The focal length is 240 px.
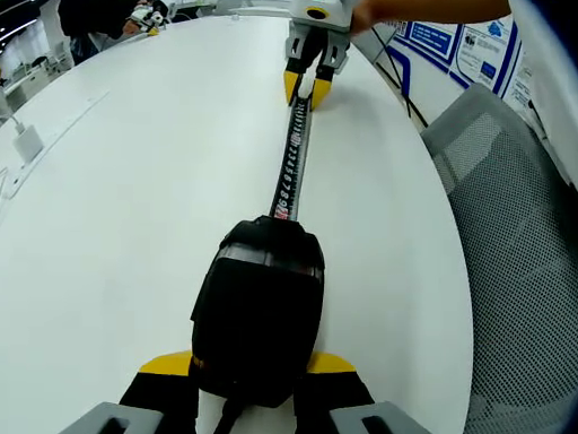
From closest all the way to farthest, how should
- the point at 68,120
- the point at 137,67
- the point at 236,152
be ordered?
the point at 236,152 < the point at 68,120 < the point at 137,67

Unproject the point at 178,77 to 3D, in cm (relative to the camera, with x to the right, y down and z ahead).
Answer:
(-19.5, -27.3, 36.4)

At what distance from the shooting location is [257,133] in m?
0.262

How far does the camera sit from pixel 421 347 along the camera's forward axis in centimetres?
14.8

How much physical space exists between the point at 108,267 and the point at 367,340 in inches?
8.00

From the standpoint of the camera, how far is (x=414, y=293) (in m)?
0.175

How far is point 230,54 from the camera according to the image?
1.538 feet

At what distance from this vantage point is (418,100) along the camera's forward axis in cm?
229.5

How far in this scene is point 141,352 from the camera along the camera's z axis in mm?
115

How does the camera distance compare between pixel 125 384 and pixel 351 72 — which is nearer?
pixel 125 384

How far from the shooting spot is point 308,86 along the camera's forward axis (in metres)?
0.370

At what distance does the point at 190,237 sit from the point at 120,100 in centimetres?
33.9

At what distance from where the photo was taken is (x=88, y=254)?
14.5 cm

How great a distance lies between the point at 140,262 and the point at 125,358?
7.3 cm

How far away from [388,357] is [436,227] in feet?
0.485

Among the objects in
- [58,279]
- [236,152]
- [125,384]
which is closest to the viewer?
[125,384]

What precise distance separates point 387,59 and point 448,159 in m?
3.361

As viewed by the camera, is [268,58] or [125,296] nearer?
[125,296]

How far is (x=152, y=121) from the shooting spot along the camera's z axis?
26.3 cm

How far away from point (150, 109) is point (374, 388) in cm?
41.3

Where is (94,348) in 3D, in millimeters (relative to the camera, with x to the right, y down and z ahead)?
(-133, 89, 105)

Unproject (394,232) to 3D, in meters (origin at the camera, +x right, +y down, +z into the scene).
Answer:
(0.099, 0.012, 0.208)

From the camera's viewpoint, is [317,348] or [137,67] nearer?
[317,348]
